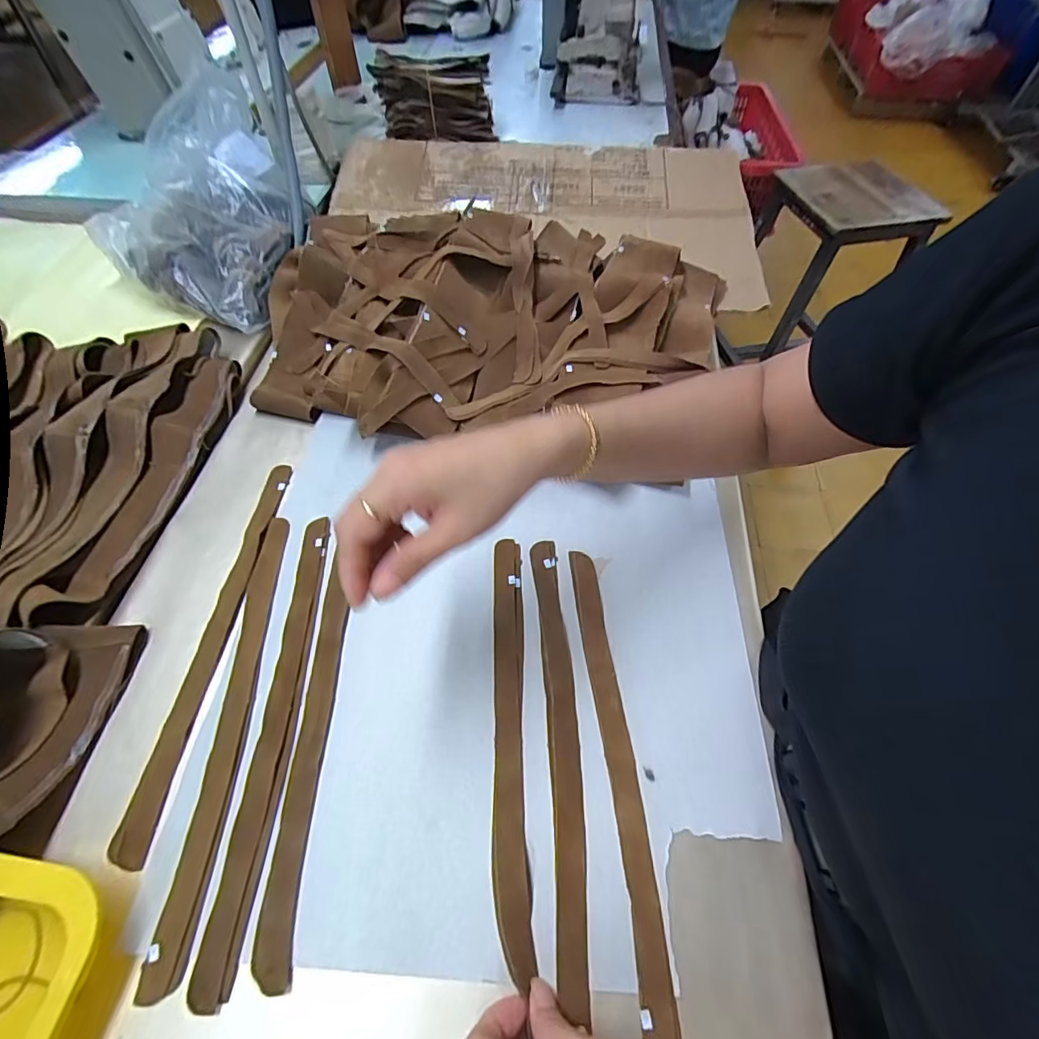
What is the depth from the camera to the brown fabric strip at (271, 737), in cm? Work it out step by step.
Edges: (327, 519), (200, 1013)
Physical span across the view ≈ 37.4 cm
Span in pixels = √((327 − 200)² + (1013 − 519)²) = 510 px
Focal length ≈ 500 px
Depth = focal length × physical span ÷ span in pixels = 500 × 37.4 ÷ 510 = 36.7 cm
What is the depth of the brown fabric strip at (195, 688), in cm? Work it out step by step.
Edges: (273, 469), (121, 870)
Physical span across the view ≈ 34.5 cm
Span in pixels = √((273 − 121)² + (870 − 469)²) = 429 px
Depth = focal length × physical span ÷ span in pixels = 500 × 34.5 ÷ 429 = 40.2 cm
